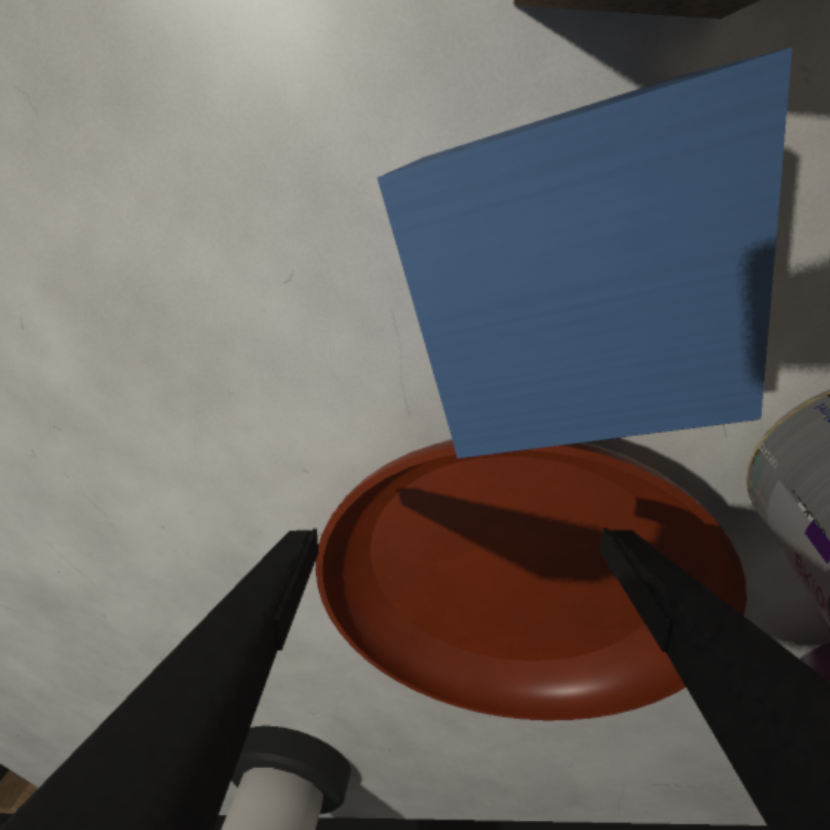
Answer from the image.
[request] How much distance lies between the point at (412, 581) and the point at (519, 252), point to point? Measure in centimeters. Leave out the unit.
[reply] 17
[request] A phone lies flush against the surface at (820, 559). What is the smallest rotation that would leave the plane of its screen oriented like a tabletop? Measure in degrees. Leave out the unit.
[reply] 90
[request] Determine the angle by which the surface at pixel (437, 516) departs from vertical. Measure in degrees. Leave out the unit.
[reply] 90
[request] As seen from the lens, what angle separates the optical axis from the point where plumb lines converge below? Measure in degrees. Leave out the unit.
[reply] 33
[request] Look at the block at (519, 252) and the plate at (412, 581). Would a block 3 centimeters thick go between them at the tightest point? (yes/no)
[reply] no
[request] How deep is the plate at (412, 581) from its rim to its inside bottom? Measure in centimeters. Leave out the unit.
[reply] 2
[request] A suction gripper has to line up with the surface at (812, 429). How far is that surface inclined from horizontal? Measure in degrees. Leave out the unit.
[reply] 90
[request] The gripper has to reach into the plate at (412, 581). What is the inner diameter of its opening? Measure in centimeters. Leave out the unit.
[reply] 16
